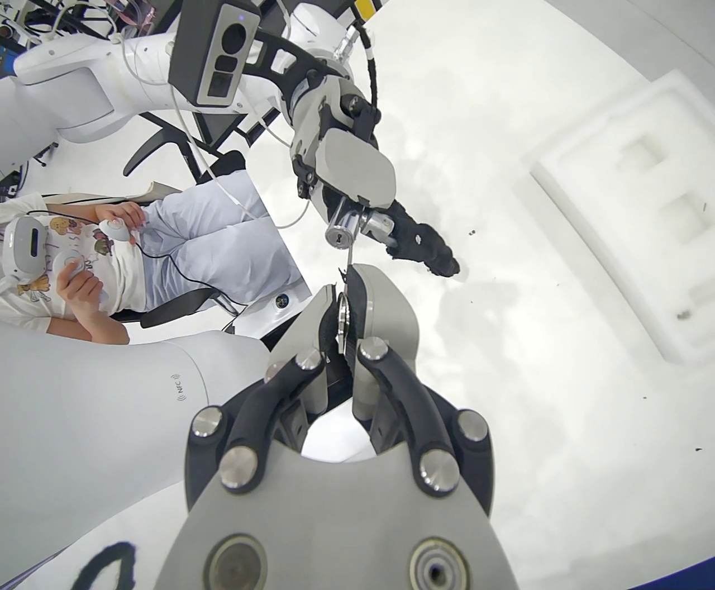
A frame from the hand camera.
Given the point at (152, 210) and the point at (547, 318), return the one farther from the camera. The point at (152, 210)
Give me the range from the camera to the point at (554, 42). Give it in inches. Roughly 14.4 inches
Compute the depth of the point at (171, 198) in camera coordinates. Give it in inches. Roughly 30.5 inches
